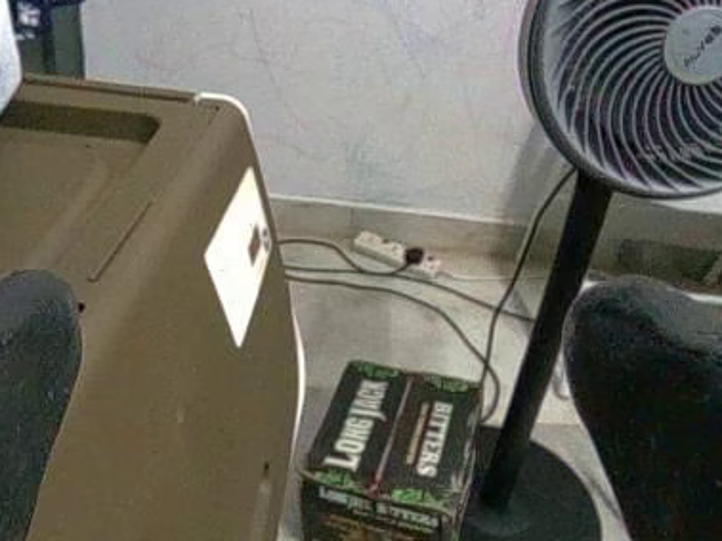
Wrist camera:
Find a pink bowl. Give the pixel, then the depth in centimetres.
Not in view.
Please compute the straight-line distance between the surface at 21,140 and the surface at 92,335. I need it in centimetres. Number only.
18.2
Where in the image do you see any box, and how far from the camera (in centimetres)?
384,473, 92.1 cm
